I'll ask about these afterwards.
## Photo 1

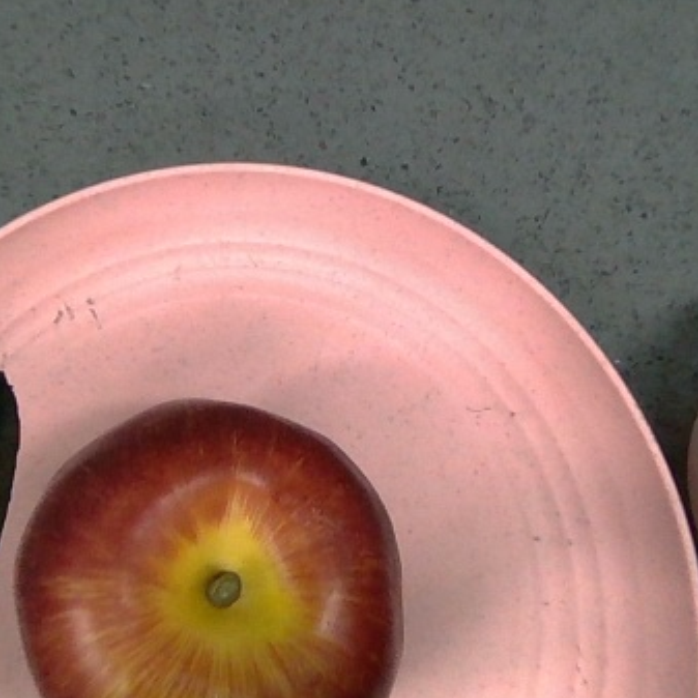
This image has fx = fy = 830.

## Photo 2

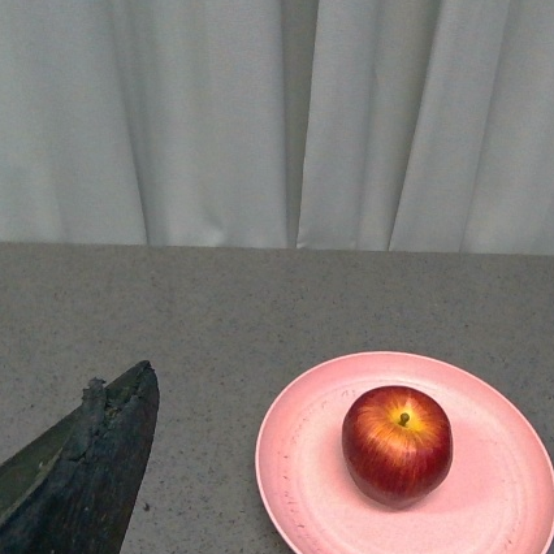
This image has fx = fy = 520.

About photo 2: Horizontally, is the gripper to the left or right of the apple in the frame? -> left
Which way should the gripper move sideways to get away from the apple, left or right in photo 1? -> right
